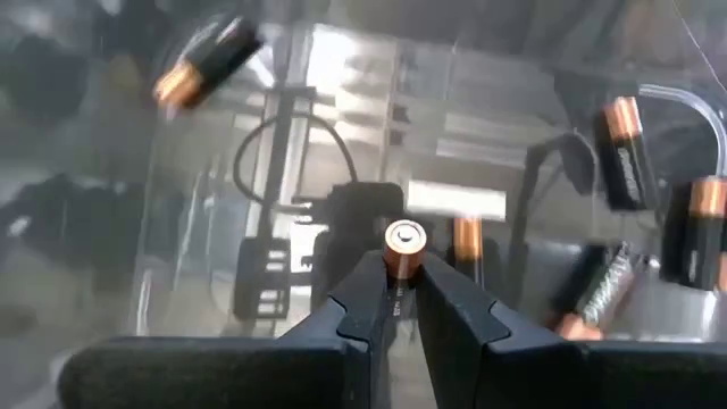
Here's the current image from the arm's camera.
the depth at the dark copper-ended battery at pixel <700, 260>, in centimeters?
13.3 cm
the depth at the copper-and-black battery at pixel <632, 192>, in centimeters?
13.7 cm
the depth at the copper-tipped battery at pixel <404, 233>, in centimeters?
9.7 cm
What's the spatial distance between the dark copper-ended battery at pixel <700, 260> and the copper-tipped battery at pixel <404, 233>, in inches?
4.7 in
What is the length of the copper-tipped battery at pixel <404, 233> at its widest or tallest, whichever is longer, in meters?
0.016 m
